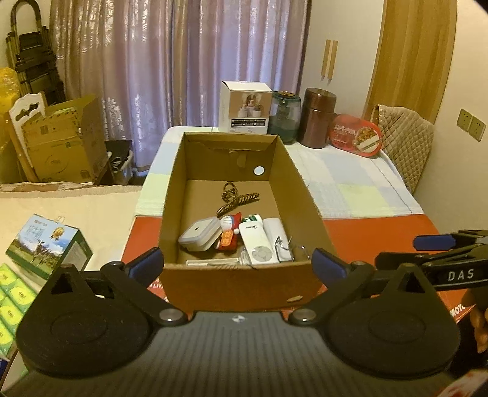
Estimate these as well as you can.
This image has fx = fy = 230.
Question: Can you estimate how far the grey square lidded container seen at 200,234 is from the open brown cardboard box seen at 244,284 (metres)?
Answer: Roughly 0.131 m in a straight line.

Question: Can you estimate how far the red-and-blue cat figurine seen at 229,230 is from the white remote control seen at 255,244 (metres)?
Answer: Roughly 0.055 m in a straight line.

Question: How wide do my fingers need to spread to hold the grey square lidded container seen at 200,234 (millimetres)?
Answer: It's about 75 mm across.

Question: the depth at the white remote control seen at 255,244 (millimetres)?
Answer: 359 mm from the camera.

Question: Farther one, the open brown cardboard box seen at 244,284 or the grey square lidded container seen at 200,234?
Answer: Farther: the grey square lidded container

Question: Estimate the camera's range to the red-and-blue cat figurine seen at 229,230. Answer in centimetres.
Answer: Its depth is about 38.7 cm.

